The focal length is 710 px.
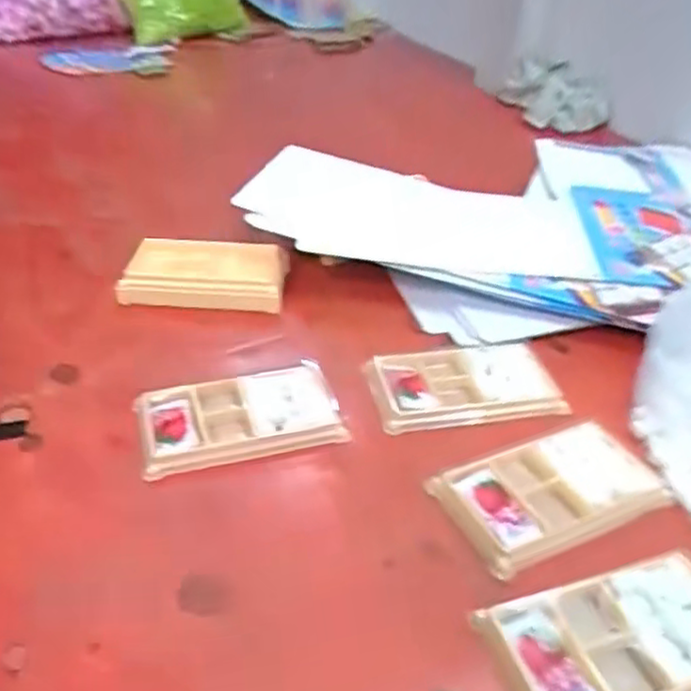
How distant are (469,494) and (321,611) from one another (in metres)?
0.117

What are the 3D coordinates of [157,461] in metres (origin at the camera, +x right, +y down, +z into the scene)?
(-0.122, 0.075, 0.459)

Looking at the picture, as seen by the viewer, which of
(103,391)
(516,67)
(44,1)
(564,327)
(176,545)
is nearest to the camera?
(176,545)

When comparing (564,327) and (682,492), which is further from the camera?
(564,327)

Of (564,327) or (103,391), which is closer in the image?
(103,391)

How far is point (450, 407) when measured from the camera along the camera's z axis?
51.4 centimetres

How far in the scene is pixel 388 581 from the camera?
405 millimetres

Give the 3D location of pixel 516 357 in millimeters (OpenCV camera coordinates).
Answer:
(139, 10, 576)

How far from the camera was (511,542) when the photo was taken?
41.6cm

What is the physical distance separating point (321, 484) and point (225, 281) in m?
0.234

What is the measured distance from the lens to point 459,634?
374 mm

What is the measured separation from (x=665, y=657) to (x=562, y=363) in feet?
0.886

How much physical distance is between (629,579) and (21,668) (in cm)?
32.2

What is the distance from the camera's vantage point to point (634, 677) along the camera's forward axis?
1.143 feet

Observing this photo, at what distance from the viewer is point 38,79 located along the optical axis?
1.298m

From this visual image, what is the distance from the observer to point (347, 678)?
35.6 centimetres

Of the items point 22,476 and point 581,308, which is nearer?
point 22,476

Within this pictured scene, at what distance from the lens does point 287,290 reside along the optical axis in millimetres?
659

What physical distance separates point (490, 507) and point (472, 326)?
0.708 ft

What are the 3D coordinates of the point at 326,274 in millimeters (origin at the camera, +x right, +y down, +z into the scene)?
(-18, -66, 655)

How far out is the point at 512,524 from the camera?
424 millimetres

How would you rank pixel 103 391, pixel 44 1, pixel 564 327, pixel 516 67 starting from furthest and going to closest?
pixel 516 67, pixel 44 1, pixel 564 327, pixel 103 391

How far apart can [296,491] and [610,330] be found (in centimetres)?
30.9
